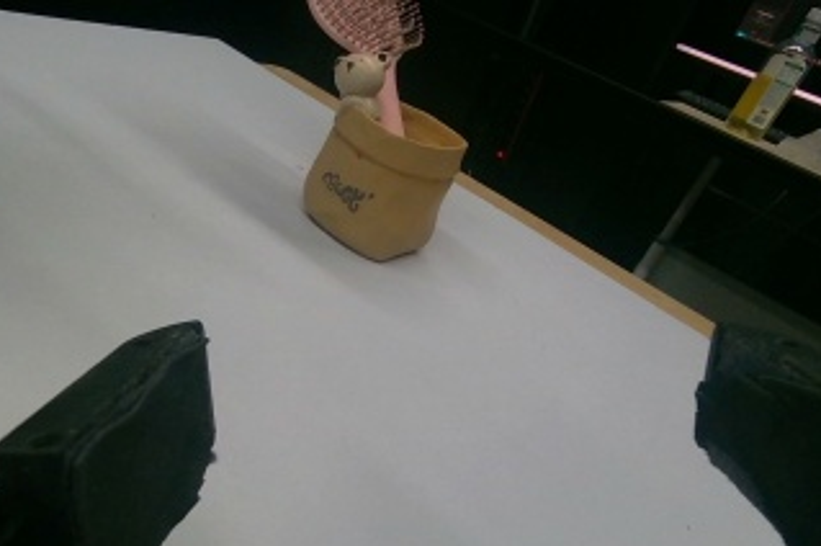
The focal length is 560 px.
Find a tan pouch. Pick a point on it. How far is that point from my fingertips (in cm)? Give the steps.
Where the fingertips would meet: pixel (452, 341), depth ≈ 11.2 cm
Tan pouch: pixel (379, 176), depth ≈ 31.0 cm
Forward = object depth − fingertip depth = 31.0 − 11.2 = 19.8 cm
Right of the fingertips ≈ -2.5 cm
Down from the fingertips ≈ -8.0 cm
Distance = √(forward² + right² + down²) = √(19.8² + (-2.5)² + (-8.0)²) = 21.5 cm
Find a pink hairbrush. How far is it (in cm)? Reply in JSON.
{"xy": [377, 27], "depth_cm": 34.3}
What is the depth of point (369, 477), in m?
0.203
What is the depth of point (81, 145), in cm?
33.1
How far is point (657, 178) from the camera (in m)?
1.573
